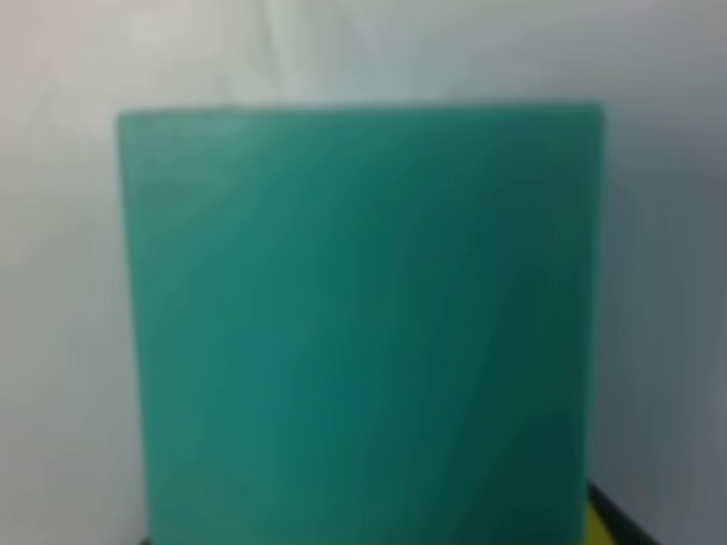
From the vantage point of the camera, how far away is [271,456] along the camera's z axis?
0.096 metres

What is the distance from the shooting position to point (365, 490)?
9.7 centimetres

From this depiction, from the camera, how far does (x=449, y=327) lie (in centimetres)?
9.3

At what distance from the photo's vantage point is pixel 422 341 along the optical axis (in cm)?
9.3

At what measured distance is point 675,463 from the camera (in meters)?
0.125

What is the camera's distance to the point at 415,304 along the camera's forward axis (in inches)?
3.61

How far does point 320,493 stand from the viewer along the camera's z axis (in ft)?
0.319

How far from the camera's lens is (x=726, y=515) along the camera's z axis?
0.099 meters
